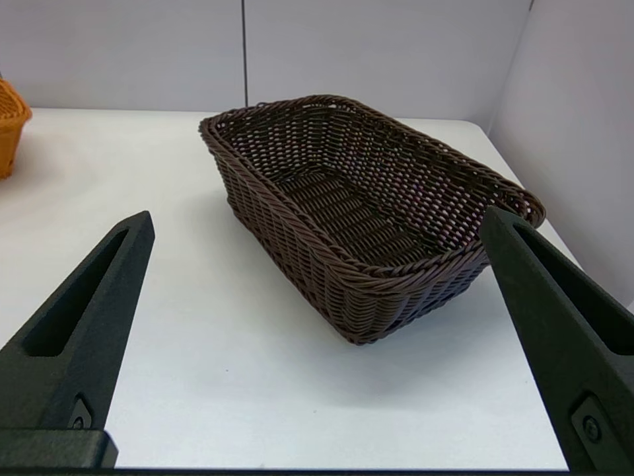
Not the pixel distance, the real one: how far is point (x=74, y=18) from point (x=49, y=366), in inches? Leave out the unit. 26.4
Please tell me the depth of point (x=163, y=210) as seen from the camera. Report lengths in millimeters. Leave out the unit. 453
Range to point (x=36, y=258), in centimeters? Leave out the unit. 38.2
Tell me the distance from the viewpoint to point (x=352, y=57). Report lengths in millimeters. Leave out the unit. 611
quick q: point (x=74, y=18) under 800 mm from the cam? Yes
